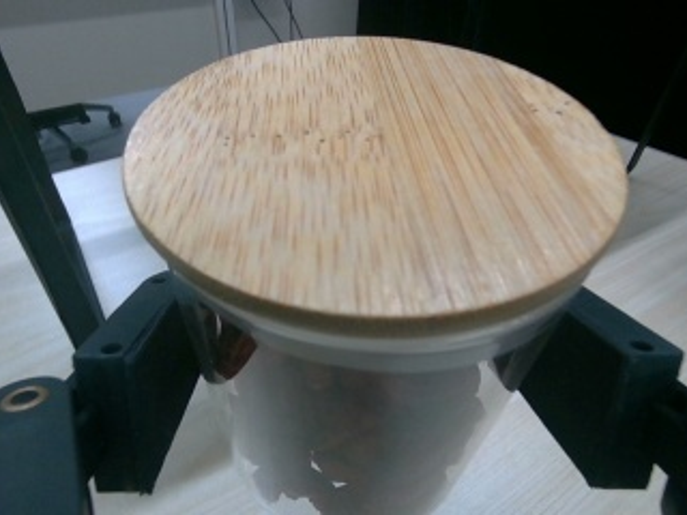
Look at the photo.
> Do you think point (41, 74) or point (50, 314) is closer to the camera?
Looks like point (50, 314).
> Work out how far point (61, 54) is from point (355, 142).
~157.1 cm
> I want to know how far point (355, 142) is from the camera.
It's roughly 7.0 cm from the lens.
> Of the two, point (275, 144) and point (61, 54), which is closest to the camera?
The closer one is point (275, 144).
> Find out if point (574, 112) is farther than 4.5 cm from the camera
yep
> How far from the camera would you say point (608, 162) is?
I'd say 6.8 cm.
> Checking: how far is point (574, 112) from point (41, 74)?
Somewhere around 159.6 cm.
